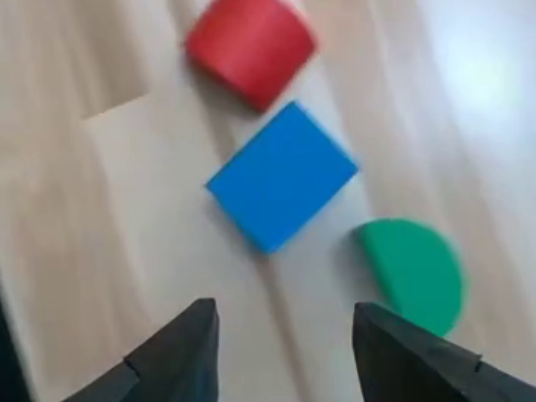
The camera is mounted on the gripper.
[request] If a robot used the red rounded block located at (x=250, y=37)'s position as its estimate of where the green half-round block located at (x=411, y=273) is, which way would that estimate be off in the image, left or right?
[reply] left
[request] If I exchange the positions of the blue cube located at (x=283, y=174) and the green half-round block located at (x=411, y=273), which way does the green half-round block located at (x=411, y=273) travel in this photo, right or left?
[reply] left
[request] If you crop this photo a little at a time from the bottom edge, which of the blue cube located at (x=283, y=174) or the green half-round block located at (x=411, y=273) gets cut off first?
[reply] the green half-round block
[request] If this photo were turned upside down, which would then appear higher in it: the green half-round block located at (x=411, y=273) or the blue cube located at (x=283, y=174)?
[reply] the green half-round block
